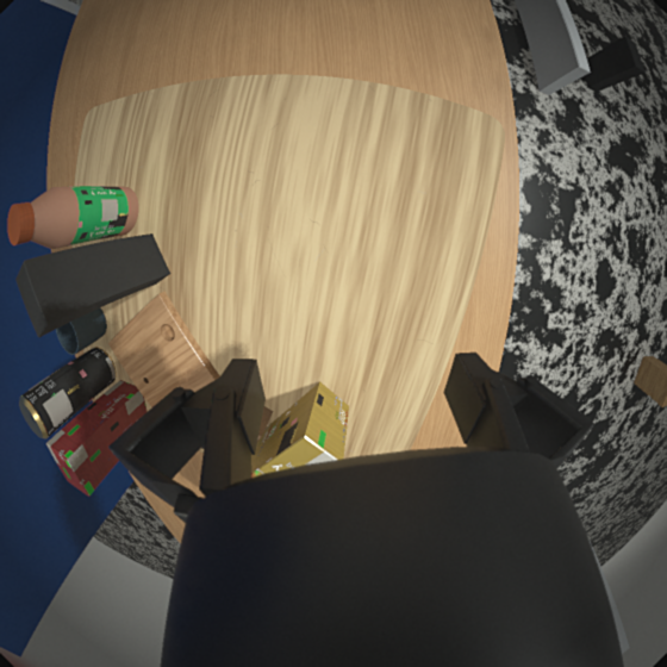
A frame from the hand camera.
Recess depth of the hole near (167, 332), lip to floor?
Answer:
0.009 m
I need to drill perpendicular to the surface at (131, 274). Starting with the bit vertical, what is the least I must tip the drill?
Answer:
90 degrees
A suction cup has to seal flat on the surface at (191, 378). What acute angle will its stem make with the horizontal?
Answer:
90 degrees
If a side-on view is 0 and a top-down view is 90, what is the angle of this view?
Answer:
67 degrees
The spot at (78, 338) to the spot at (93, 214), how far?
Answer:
0.141 m
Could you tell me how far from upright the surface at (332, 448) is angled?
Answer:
1 degree
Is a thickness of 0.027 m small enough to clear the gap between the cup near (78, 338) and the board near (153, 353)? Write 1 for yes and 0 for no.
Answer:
0
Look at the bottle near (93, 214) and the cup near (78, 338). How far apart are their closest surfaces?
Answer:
0.091 m
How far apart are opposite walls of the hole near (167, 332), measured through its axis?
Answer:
0.018 m
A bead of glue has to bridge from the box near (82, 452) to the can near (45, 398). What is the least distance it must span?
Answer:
0.006 m
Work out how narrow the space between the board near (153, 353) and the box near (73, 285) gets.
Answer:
0.011 m
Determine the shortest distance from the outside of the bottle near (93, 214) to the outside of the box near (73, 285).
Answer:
0.019 m
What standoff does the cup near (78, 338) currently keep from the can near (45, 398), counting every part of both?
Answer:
0.011 m
